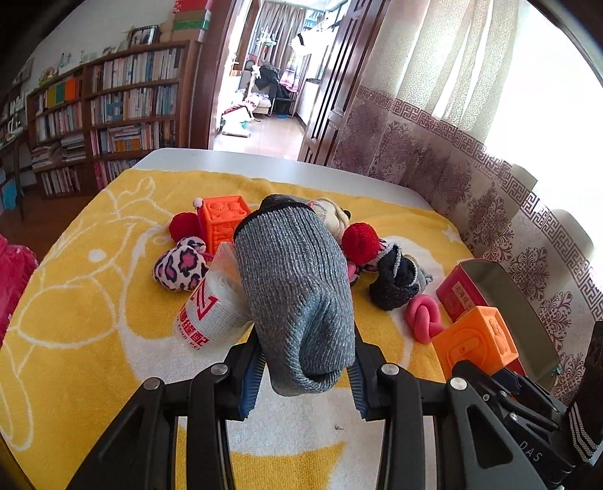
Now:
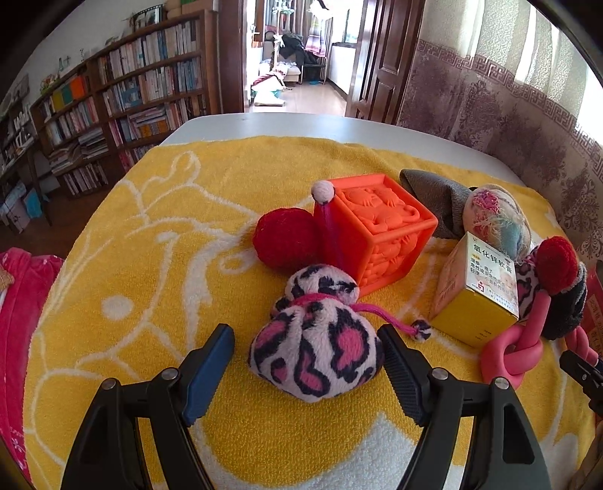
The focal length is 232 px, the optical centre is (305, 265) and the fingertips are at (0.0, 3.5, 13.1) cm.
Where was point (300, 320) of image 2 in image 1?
[173, 250]
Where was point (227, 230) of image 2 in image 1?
[160, 223]
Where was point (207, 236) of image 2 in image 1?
[149, 224]
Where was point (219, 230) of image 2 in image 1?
[156, 222]
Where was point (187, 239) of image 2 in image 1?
[140, 225]
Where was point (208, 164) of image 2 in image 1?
[159, 187]
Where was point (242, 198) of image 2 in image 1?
[173, 209]
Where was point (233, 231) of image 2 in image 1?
[162, 224]
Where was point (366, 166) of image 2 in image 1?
[257, 194]
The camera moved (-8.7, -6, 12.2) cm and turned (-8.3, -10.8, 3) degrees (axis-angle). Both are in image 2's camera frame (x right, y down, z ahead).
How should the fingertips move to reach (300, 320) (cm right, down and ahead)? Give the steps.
In image 1: (173, 250)
Lens distortion: significant, but it mostly cancels in the depth
Without the rotation = (173, 250) rotated by (8.3, 10.8, -3) degrees = (223, 224)
Shift in y = 224 - 320 = -96 px
Pixels from centre = 224 - 265 = -41 px
Depth = (focal length * move down - pixels from centre * move ahead) / shift = (232 * (-6) - (-41) * 12.2) / (-96) = (-1392 - (-500.2)) / (-96) = -891.8 / (-96) = 9.3 cm
Right of the camera = (x - centre x) * depth / focal length = (300 - 305) * 9.3 / 232 = -0.2 cm
Down from the camera = (y - centre y) * depth / focal length = (320 - 265) * 9.3 / 232 = 2.2 cm
Offset = (right, down, depth) - fingertips = (-0.2, 2.2, 9.3) - (0.0, 3.5, 13.1) = (-0.2, -1.3, -3.8) cm
Between the fingers? no
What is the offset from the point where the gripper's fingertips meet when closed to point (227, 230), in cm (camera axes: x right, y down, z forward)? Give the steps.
In image 1: (160, 223)
Lens distortion: too large to triangulate
Depth by eye ~ 15.1 cm
Right of the camera ~ -5.3 cm
Down from the camera ~ -2.4 cm
Offset = (right, down, depth) - fingertips = (-5.3, -2.4, 15.1) - (0.0, 3.5, 13.1) = (-5.3, -5.9, 2.0) cm
Between the fingers? no
